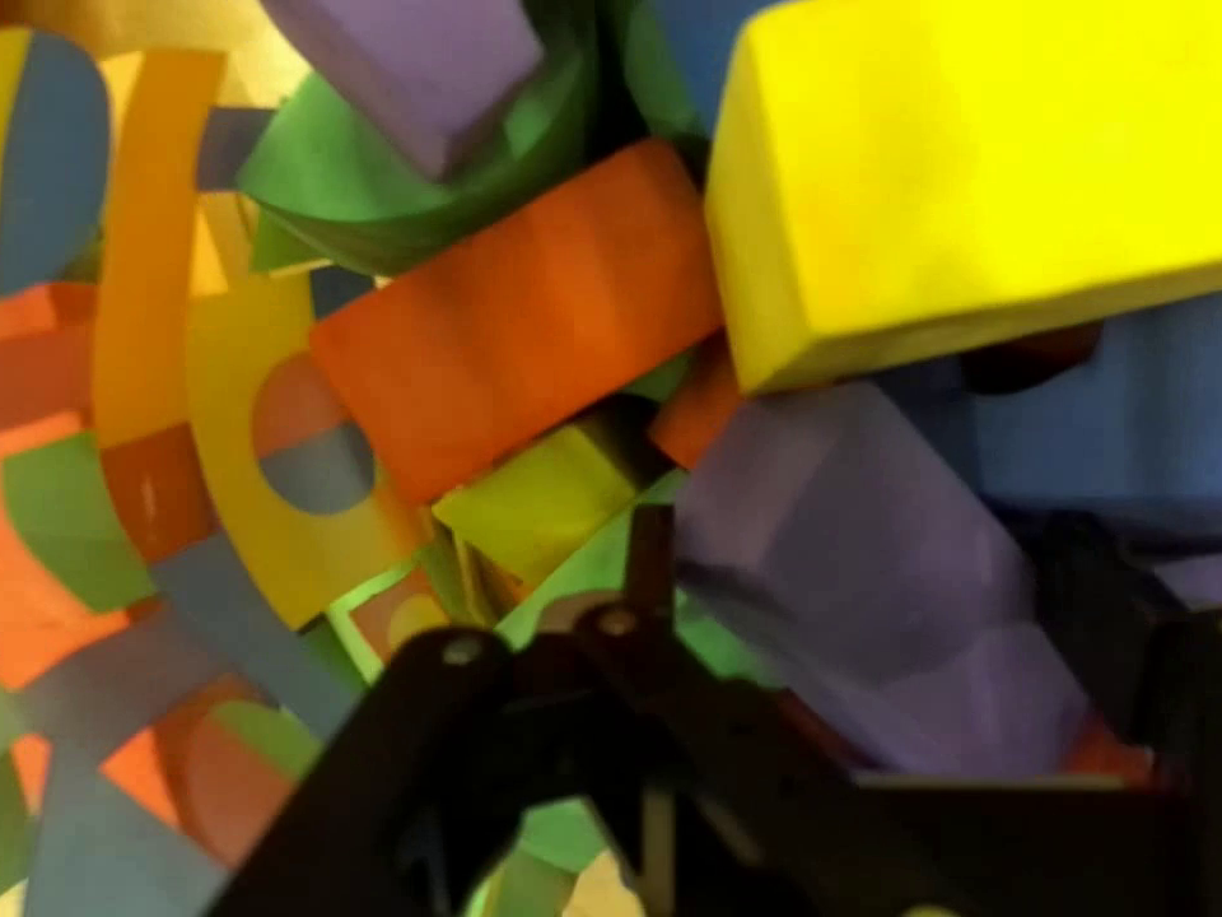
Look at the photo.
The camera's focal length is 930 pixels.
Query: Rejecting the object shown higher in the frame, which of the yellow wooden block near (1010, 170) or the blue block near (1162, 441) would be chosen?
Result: the blue block
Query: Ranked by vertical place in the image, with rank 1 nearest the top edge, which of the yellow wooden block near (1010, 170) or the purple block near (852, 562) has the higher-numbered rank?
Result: the purple block
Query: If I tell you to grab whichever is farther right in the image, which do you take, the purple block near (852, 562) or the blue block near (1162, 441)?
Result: the blue block
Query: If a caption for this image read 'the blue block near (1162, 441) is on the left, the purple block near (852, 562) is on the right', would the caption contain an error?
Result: yes
